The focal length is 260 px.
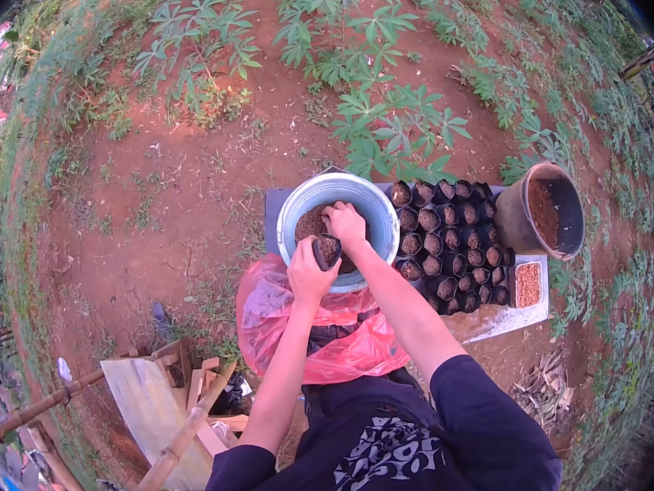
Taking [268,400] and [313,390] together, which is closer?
[268,400]

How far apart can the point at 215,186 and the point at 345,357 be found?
54.24 inches

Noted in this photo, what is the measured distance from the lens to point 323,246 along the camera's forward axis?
1.647 feet

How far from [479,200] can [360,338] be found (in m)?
0.535

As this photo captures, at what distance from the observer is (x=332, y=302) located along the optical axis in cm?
59.6

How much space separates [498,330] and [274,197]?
83.4 cm

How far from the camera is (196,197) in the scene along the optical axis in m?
1.514

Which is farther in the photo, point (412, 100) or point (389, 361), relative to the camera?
point (412, 100)

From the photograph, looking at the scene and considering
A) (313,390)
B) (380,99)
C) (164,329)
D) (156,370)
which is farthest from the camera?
(380,99)

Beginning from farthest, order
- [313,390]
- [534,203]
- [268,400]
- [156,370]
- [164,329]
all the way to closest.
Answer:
[164,329]
[156,370]
[534,203]
[313,390]
[268,400]

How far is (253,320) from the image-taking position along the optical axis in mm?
534

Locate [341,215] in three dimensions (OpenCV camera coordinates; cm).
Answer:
(3.2, -6.6, 56.8)

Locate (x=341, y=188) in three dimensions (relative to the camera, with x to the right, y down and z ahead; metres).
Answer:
(0.033, -0.134, 0.596)

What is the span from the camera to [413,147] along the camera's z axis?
1.199 meters

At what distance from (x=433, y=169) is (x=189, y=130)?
5.276 feet

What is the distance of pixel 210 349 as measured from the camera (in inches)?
54.25

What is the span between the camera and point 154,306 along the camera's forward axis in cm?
139.4

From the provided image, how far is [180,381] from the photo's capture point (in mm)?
1292

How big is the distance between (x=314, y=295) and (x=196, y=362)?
133.8 cm

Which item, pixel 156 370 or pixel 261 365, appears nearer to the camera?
pixel 261 365

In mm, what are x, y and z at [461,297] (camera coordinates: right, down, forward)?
(373, 140, 633)

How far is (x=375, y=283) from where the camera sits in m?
0.456

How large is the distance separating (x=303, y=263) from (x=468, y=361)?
13.18 inches
